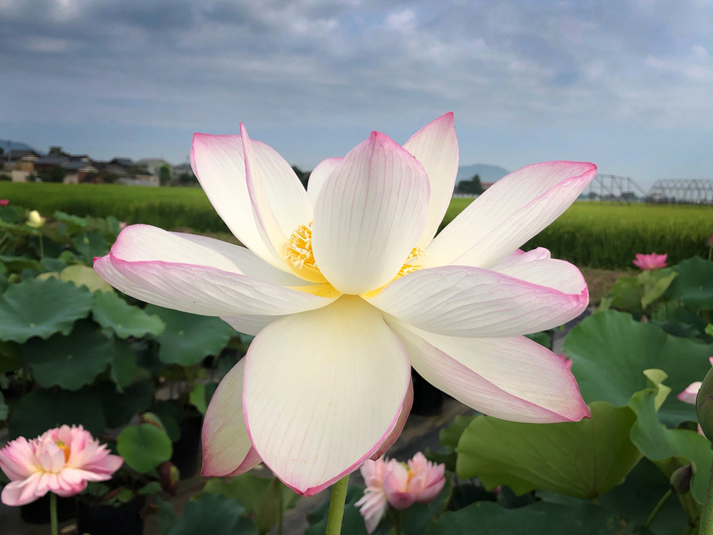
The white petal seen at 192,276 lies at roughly 11.5 in from the camera.
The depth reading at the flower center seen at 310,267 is 14.6 in.
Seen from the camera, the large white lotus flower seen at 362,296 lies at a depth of 13.6 in.
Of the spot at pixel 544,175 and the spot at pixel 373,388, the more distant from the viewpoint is the spot at pixel 544,175.
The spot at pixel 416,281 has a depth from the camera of 11.8 in.
